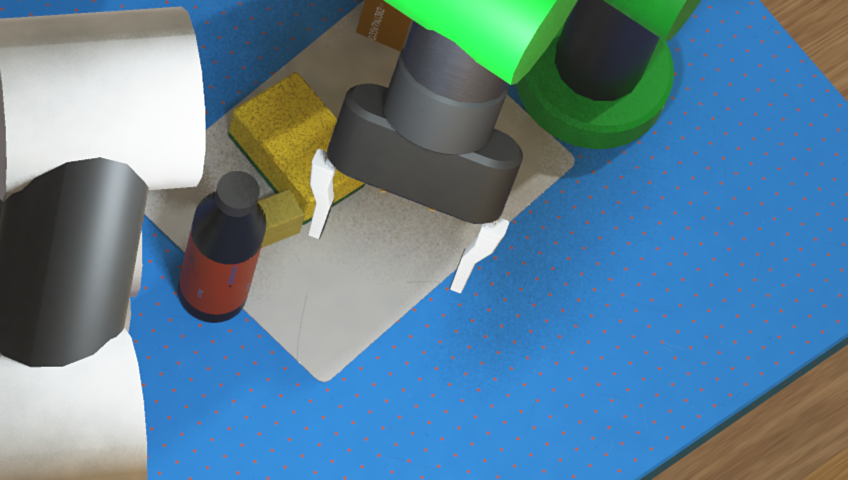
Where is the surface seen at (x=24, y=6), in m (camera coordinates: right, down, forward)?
(-0.305, -0.179, 2.738)

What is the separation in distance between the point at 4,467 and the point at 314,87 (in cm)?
70.9

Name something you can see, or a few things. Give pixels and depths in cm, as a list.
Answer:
- block (281,216): 265.5 cm

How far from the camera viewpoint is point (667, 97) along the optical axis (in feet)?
9.045

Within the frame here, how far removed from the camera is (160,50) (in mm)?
2139

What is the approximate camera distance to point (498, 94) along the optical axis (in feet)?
7.464

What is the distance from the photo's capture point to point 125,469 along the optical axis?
2123mm

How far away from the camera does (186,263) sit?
8.524ft

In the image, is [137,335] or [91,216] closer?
[91,216]

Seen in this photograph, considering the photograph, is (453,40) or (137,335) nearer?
(453,40)

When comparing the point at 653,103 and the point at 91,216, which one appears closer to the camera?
the point at 91,216

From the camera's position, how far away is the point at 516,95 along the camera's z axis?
277.4cm

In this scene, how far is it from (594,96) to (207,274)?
1.160 feet

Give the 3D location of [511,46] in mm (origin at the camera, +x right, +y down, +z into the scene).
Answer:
(54, -119, 2206)

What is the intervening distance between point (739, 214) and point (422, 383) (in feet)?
0.969

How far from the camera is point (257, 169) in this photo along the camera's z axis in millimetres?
2703

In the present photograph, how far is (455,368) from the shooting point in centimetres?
266.1

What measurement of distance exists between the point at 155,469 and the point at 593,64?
45.3cm
